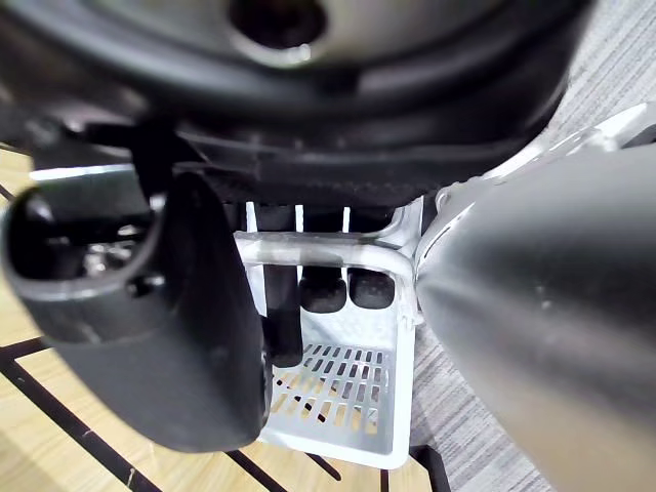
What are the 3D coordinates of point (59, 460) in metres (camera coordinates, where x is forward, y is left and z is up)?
(0.211, 0.193, -0.149)

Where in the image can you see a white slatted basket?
(338, 401)

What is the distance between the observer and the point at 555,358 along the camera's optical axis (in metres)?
0.073

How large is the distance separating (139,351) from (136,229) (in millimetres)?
18

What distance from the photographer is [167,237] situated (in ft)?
0.147

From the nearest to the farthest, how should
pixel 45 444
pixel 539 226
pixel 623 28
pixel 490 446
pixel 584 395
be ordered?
1. pixel 584 395
2. pixel 539 226
3. pixel 45 444
4. pixel 623 28
5. pixel 490 446

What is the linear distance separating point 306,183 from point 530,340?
70 millimetres

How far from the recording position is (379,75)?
41 millimetres

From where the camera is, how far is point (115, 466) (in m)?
0.232

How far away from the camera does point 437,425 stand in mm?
685

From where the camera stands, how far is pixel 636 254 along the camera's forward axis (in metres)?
0.067

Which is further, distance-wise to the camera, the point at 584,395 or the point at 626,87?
the point at 626,87

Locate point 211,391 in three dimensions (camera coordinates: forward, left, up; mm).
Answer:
(61, 24, -28)

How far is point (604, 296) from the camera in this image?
0.227 feet

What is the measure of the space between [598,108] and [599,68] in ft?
0.221

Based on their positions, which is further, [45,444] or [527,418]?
[45,444]

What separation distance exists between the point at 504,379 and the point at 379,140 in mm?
76

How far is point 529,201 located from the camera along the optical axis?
10.1cm
